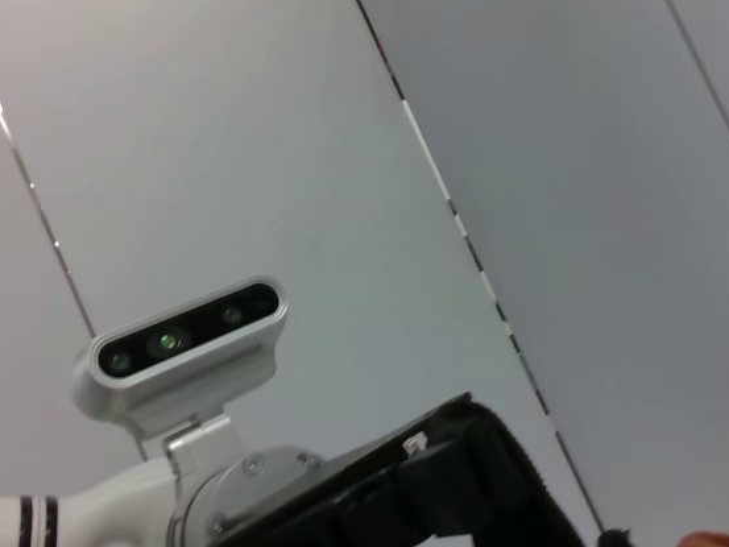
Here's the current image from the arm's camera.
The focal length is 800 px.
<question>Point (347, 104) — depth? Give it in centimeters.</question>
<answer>95.3 cm</answer>
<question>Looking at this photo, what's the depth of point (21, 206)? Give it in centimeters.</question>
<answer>84.5 cm</answer>
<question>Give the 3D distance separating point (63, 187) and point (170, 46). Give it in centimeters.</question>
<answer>20.0 cm</answer>
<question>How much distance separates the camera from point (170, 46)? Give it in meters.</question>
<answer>0.912 m</answer>
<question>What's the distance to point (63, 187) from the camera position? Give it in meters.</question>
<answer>0.858 m</answer>
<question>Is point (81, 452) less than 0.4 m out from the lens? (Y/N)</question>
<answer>N</answer>
